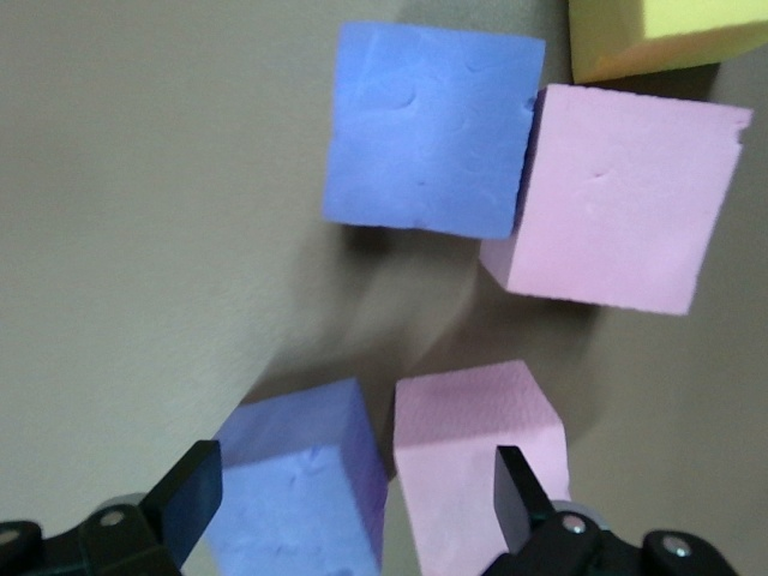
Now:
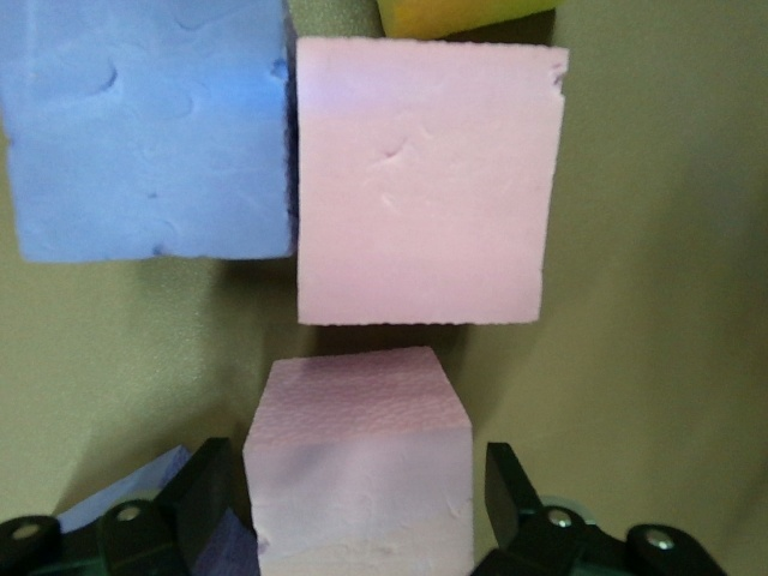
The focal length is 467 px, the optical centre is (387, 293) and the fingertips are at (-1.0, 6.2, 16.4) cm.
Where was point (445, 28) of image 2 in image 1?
[627, 73]
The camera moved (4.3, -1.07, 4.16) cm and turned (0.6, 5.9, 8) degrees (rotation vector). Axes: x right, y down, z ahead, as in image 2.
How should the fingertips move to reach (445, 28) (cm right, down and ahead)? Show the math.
In image 1: (627, 73)
Lens distortion: small
Without the rotation = (627, 73) rotated by (-0.6, -5.9, -8) degrees = (538, 62)
Disparity in x = 538 − 445 = 93 px
Pixels from centre = 538 − 387 = 151 px
Depth = (focal length × move right − pixels from centre × move ahead) / disparity = (467 × 4.3 − 151 × 4.16) / 93 = (2008.1 − 628.16) / 93 = 1379.94 / 93 = 14.8 cm
Right of the camera = (x − centre x) × depth / focal length = (445 − 387) × 14.8 / 467 = 1.8 cm
Down from the camera = (y − centre y) × depth / focal length = (28 − 293) × 14.8 / 467 = -8.4 cm
Offset = (right, down, depth) − fingertips = (1.8, -8.4, 14.8) − (-1.0, 6.2, 16.4) = (2.8, -14.6, -1.6) cm
Would the fingertips close on that exact spot? no
